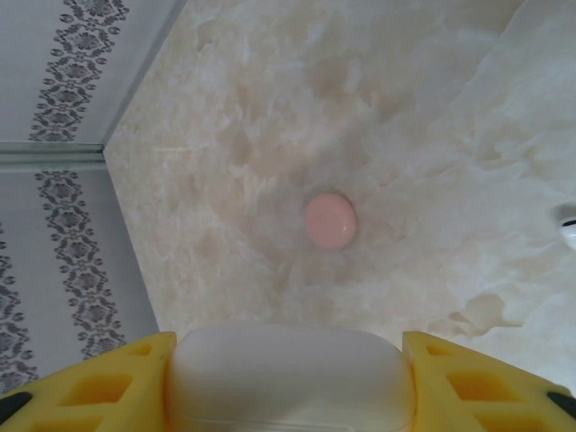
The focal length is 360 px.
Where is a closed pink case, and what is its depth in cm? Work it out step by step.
Position in the image: (330, 220)
Edges: (331, 193), (331, 249)
Apparent size = 249 - 193 = 56 px
Actual size ~ 4.9 cm
Depth = focal length * actual size / apparent size = 360 * 4.9 / 56 = 31.5 cm
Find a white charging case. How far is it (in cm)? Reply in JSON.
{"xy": [288, 378], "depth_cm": 7.2}
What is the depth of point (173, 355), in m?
0.078
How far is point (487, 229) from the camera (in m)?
0.234
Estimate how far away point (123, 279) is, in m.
0.668
